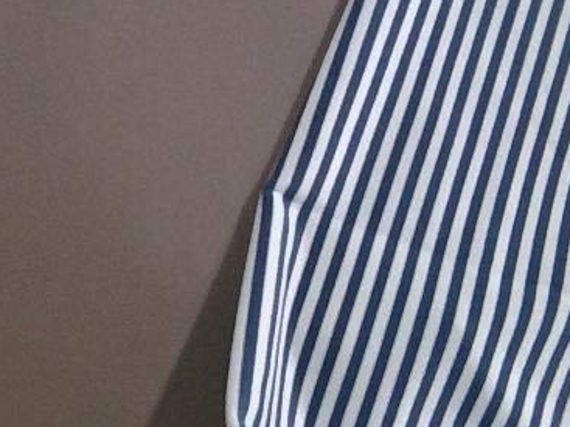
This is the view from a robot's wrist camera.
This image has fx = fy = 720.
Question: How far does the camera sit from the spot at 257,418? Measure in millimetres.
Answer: 181 mm

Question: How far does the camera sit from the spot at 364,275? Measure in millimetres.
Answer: 201 mm

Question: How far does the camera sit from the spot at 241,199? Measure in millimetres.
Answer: 200 mm

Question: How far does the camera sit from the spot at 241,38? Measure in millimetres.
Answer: 205 mm

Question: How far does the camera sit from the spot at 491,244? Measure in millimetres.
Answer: 210 mm

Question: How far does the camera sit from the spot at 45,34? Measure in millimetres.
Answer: 197 mm

